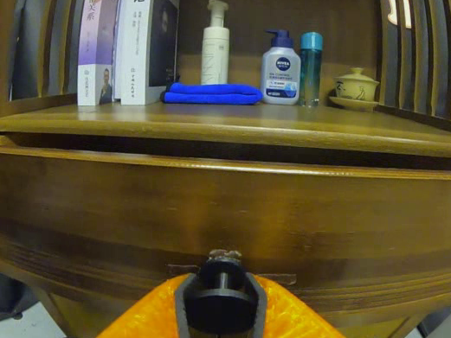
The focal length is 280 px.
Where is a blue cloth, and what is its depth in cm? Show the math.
Pixel: (212, 93)
Opposite edges: (164, 92), (262, 95)
Span in pixels = √((262 - 164)² + (95 - 92)²) = 98 px
Real span ≈ 13.4 cm
Distance from the camera = focal length · real span / span in pixels = 280 · 13.4 / 98 = 38.3 cm
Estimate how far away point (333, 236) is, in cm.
14.2
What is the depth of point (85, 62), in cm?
32.3
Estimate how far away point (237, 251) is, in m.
0.148
